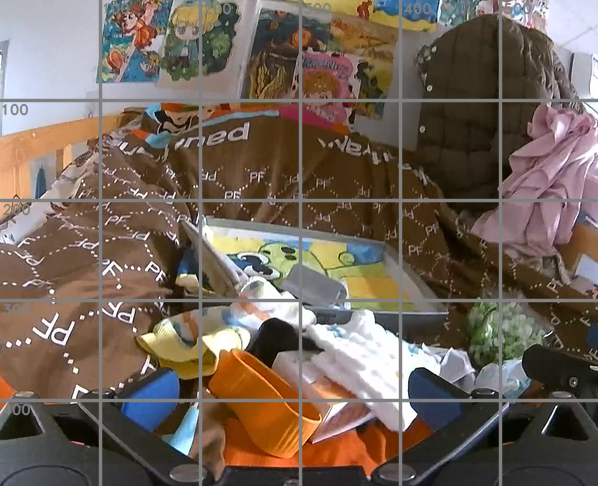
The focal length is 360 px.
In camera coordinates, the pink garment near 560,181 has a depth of 0.62 meters.
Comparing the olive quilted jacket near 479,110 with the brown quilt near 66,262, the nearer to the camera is the brown quilt.
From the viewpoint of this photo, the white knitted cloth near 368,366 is 0.28 meters away.
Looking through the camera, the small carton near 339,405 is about 0.26 meters away.
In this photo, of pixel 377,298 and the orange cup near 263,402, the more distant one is pixel 377,298.
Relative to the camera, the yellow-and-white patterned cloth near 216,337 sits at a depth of 0.29 meters.
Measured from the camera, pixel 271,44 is 1.13 meters away.
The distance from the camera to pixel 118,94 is 1.10 meters.
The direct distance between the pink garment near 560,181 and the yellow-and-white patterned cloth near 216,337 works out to 0.76 meters.
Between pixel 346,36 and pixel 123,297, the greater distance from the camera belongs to pixel 346,36.
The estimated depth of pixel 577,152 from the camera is 0.62 meters.
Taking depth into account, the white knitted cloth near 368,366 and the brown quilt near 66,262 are 0.32 meters apart.
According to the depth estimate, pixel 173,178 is 0.70 meters from the camera.
